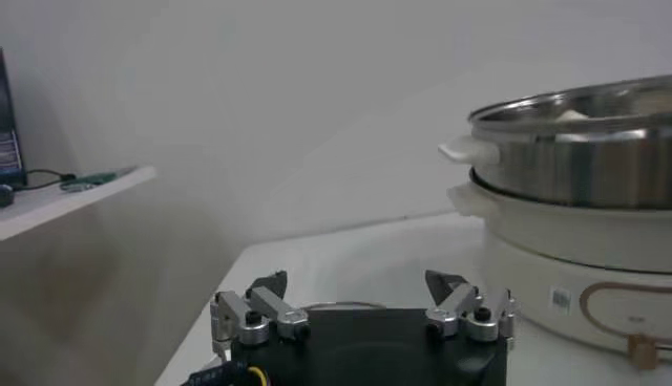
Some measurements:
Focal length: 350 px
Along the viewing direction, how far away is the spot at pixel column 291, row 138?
0.690 m
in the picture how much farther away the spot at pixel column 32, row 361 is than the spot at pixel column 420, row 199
0.147 m
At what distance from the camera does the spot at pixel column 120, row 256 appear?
0.774 m
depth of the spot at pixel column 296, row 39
0.640 m
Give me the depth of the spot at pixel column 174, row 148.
0.705 m
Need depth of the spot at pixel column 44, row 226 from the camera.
0.761 m
